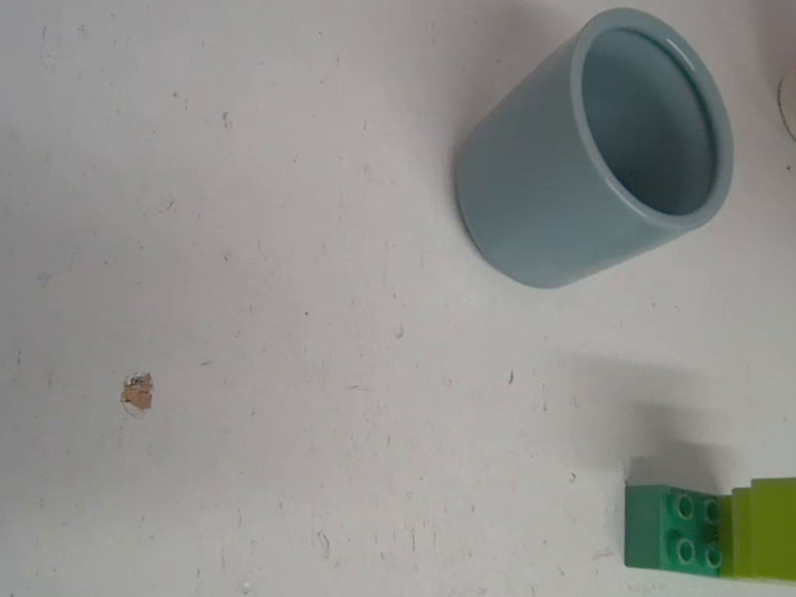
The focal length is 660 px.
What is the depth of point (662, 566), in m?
0.266
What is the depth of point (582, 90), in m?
0.260
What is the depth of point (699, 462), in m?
0.311
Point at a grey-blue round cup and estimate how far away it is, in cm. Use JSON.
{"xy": [619, 83], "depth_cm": 25.6}
